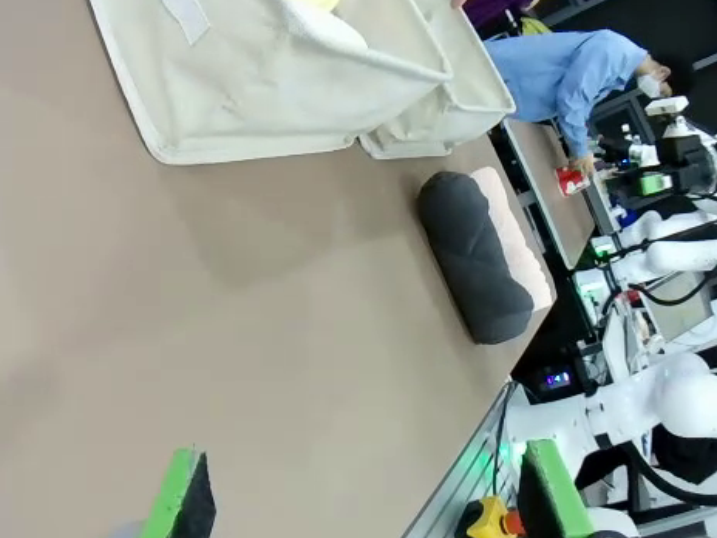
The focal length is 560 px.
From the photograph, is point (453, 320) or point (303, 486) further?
point (453, 320)

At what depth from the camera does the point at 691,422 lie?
765 millimetres

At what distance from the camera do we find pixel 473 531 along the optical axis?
2.347 ft

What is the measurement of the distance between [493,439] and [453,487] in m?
0.188

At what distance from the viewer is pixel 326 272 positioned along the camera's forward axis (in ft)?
1.525

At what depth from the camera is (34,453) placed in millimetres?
216

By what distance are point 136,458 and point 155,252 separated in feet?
0.409

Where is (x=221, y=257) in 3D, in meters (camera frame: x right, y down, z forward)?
(-0.092, -0.008, 0.371)

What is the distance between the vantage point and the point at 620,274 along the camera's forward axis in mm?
1947

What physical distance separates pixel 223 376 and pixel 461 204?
38.3 centimetres

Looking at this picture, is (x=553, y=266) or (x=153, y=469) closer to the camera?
(x=153, y=469)

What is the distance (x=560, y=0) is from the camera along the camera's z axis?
4029mm

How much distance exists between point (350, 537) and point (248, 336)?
158 millimetres

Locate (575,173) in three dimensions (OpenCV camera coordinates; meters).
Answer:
(0.974, -0.437, 2.374)

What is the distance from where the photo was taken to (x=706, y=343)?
12.535 feet

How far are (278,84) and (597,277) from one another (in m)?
1.915

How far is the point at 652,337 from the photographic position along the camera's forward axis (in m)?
2.807

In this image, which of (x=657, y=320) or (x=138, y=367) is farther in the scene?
(x=657, y=320)

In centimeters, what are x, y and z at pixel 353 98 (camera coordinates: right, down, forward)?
(-0.4, -13.3, 42.2)

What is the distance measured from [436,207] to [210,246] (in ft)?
1.103

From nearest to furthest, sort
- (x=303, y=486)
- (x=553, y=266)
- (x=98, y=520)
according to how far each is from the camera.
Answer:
(x=98, y=520), (x=303, y=486), (x=553, y=266)

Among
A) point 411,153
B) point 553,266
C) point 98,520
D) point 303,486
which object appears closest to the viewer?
point 98,520

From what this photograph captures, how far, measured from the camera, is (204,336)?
33.3 cm
